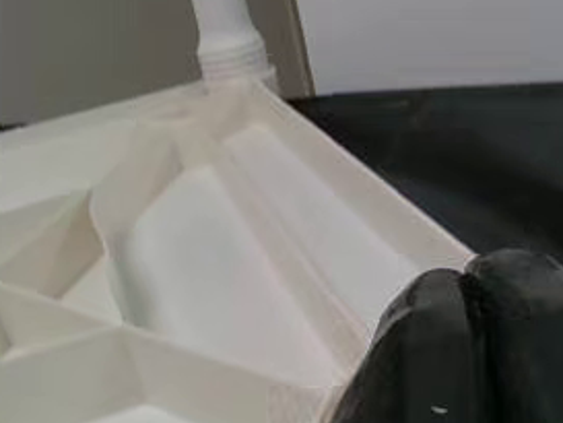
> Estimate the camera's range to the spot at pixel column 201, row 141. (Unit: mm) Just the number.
527
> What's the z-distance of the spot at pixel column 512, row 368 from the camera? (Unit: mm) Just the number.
67
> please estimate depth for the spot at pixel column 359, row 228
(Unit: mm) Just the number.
339
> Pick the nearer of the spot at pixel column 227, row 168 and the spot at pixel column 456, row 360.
spot at pixel column 456, row 360
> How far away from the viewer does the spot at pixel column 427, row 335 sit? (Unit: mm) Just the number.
71
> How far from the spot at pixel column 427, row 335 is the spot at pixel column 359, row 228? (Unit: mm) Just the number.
269
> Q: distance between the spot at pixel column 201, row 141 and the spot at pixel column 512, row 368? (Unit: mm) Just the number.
469
